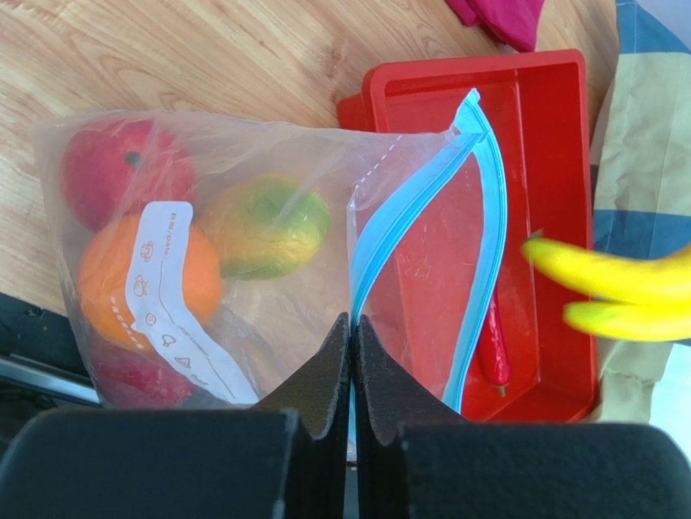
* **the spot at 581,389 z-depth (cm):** 59.4
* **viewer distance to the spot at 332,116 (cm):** 42.1
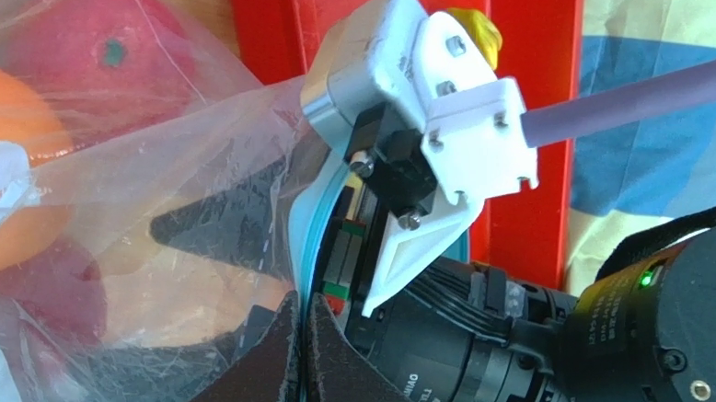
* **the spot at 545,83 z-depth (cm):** 52.2
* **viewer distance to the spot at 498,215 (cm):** 61.1
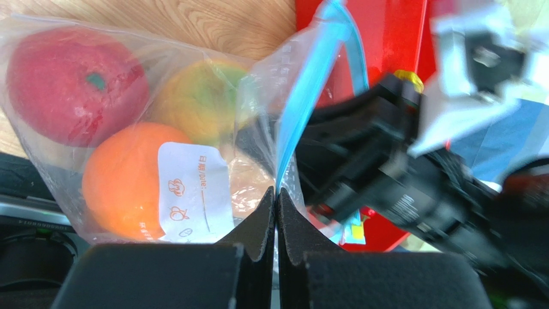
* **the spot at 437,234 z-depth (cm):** 17.8
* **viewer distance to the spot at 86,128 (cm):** 20.6
